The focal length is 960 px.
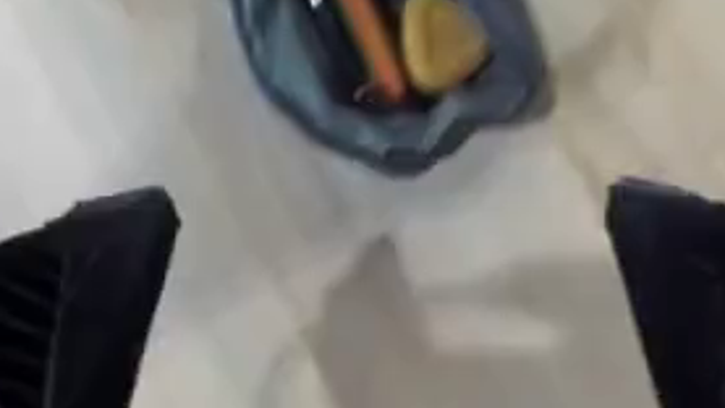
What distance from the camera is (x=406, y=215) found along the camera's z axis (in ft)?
1.340

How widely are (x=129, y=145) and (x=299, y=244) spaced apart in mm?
88

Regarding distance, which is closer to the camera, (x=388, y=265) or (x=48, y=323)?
(x=48, y=323)

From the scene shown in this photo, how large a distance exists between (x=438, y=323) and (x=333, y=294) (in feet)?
0.151

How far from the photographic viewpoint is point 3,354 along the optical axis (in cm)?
13.9

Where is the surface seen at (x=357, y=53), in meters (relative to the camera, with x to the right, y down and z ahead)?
(-0.002, -0.061, 0.386)

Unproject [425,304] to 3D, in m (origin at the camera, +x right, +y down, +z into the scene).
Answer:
(0.027, 0.042, 0.407)

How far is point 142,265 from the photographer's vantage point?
16.9cm

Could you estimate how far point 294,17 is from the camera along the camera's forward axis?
36.2cm

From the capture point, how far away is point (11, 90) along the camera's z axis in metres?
0.434

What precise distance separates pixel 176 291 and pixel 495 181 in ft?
0.481

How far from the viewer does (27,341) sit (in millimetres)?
144

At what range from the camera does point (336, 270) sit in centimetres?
41.3

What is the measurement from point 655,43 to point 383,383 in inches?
7.21

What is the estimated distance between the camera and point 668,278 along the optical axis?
0.156m

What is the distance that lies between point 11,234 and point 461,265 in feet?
0.669

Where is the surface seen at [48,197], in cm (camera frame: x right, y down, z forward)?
(-14.0, -0.3, 43.2)

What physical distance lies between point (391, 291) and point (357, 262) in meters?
0.019

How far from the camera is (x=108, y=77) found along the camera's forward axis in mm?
428
